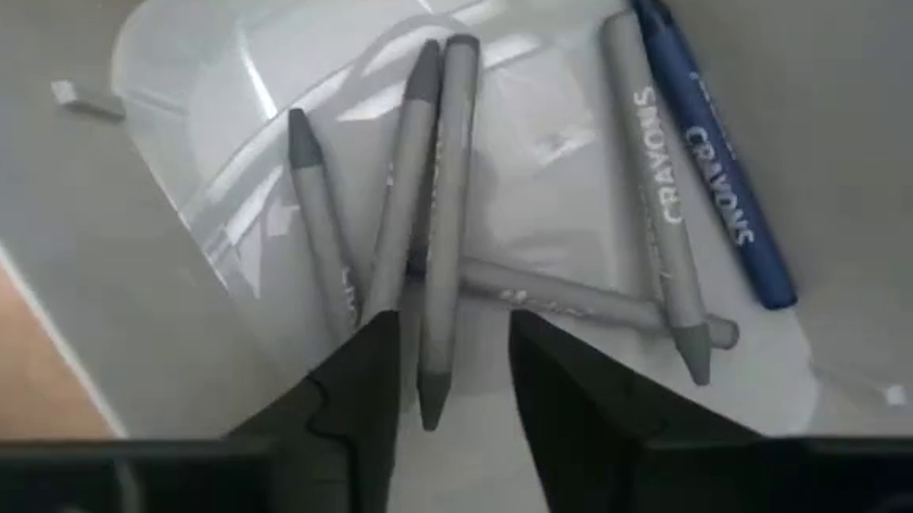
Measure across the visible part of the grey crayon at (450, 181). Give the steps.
True size ~ 8.6 cm
Endpoints: (432, 430), (462, 35)
Size in the image = sqrt((462 - 432)**2 + (430 - 35)**2) = 396 px
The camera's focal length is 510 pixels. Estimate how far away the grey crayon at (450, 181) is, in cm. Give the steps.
Distance = focal length * true size / size in the image = 510 * 8.6 / 396 = 11.1 cm
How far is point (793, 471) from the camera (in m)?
0.037
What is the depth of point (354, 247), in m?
0.120
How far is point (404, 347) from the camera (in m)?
0.120
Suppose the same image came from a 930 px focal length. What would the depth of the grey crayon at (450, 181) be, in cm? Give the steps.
Distance = focal length * true size / size in the image = 930 * 8.6 / 396 = 20.2 cm
